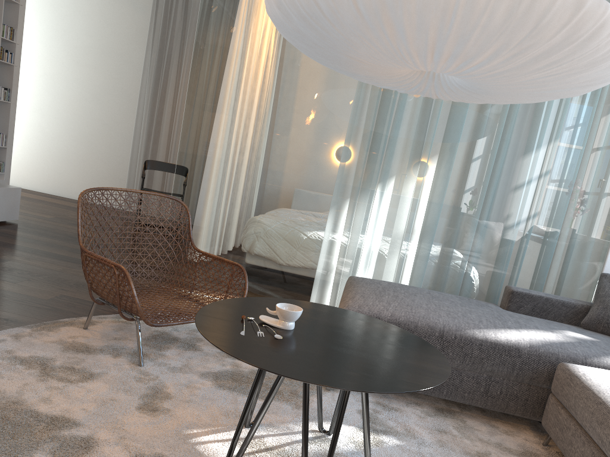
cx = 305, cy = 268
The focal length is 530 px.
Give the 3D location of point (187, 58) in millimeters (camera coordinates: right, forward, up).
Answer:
(-1413, 6360, 2539)

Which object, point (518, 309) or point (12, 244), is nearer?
point (518, 309)

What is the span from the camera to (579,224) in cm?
331

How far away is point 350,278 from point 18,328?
6.00 feet

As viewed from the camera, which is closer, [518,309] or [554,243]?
[518,309]

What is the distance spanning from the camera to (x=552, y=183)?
3296 millimetres

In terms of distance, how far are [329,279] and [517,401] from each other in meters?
1.53

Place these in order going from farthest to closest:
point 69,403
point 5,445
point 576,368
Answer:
point 576,368 → point 69,403 → point 5,445

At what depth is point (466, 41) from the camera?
1671 millimetres

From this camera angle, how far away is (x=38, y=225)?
499 centimetres

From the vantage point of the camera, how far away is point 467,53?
1.74 meters

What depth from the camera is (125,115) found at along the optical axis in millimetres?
6942

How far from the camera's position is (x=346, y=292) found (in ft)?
9.36

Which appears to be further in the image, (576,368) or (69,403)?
(576,368)

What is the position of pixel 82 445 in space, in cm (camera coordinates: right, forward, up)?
(-71, 168, -57)

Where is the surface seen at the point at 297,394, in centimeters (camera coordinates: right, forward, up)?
(-3, 237, -57)

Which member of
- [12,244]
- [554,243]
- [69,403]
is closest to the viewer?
[69,403]

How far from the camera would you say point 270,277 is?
11.9 feet

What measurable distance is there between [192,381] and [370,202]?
1.75 meters

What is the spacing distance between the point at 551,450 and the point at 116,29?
6879 millimetres

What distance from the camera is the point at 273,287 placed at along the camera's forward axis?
364cm

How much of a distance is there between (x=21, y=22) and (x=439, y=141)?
416 centimetres

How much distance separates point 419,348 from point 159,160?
5.53 metres
